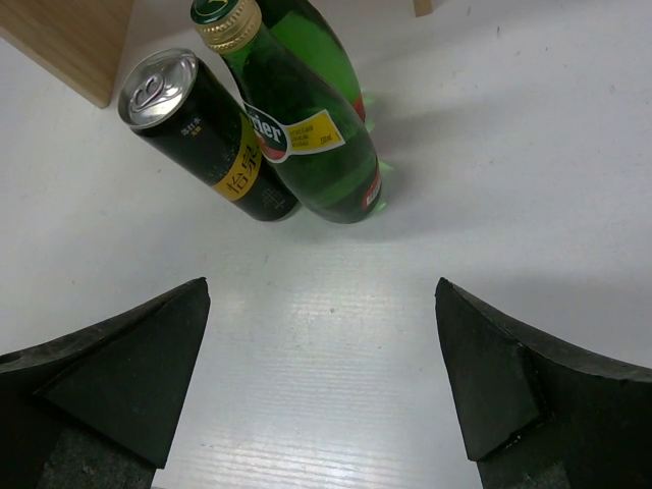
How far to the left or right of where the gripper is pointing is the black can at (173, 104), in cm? 8.3 centimetres to the left
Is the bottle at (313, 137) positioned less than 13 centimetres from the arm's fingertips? yes
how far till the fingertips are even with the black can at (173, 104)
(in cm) 11.3 centimetres
